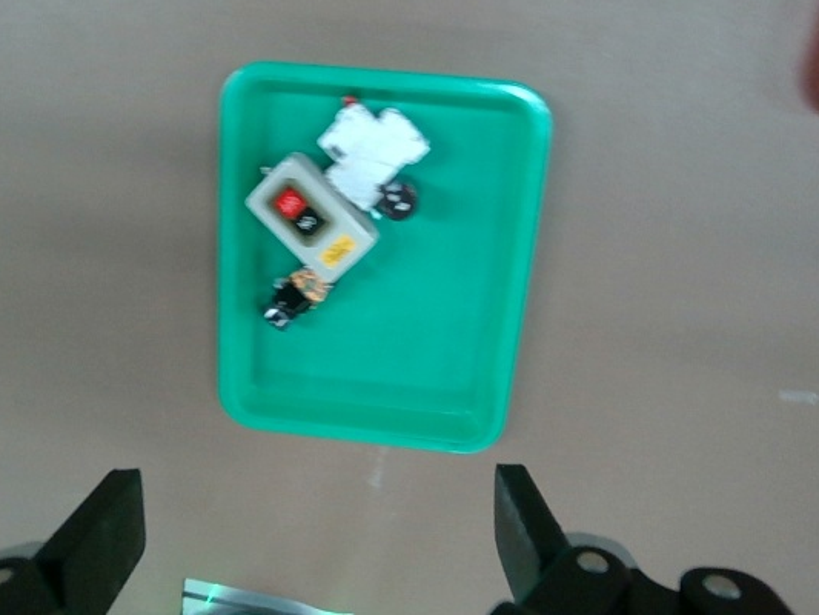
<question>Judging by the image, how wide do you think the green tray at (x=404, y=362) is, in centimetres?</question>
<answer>26.1 cm.</answer>
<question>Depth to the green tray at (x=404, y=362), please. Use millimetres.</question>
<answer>557 mm.</answer>
